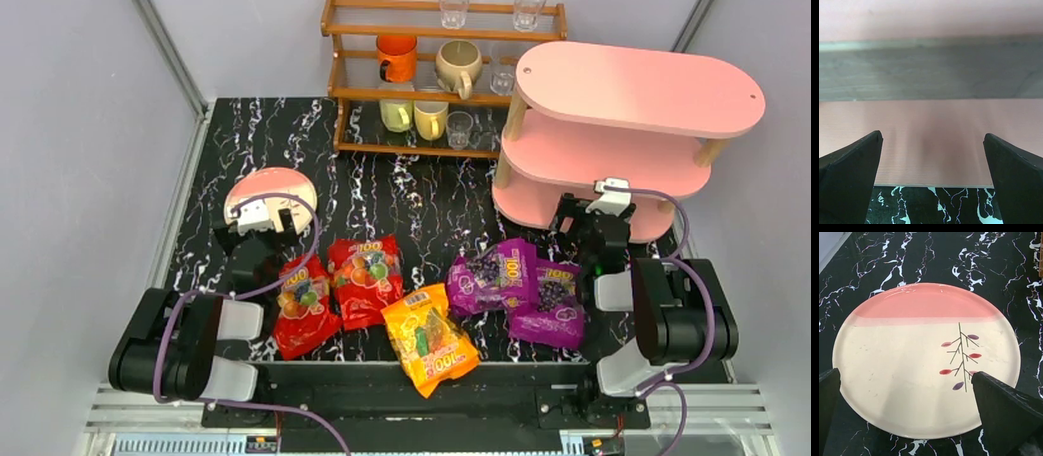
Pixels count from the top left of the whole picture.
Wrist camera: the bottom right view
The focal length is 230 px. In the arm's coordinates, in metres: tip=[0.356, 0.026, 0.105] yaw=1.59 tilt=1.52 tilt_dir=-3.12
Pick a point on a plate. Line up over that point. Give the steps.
Plate: pixel (925, 357)
Spot straight below the gripper: (912, 424)
Gap right in the picture ≈ 0.014 m
Gap up in the picture ≈ 0.075 m
Picture right, in the arm's axes = (cos(yaw), sin(yaw)) = (cos(1.59), sin(1.59)) = (-0.019, 1.000)
Picture up, in the arm's axes = (-sin(yaw), cos(yaw)) = (-1.000, -0.019)
Move = gap right × picture right + gap up × picture up = 0.014 × (-0.019, 1.000) + 0.075 × (-1.000, -0.019) = (-0.075, 0.013) m
Target = tip + move = (0.356, 0.026) + (-0.075, 0.013) = (0.281, 0.039) m
Length of the move = √((-0.075)² + 0.013²) = 0.076 m
Lined up to begin with (within 0.02 m)? 0.076 ≥ 0.02, so no
